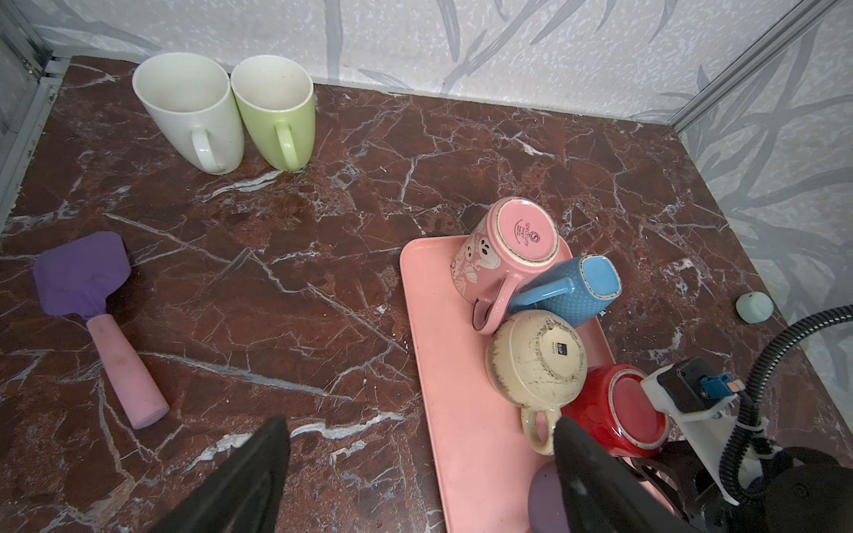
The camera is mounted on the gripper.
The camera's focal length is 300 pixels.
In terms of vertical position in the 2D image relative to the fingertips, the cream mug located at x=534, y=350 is further up.
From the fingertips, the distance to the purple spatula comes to 15.3 inches.
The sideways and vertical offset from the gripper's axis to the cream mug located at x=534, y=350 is 4.4 inches right and 4.6 inches down.
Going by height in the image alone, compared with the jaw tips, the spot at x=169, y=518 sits lower.
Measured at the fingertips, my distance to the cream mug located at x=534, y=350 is 9.1 inches.
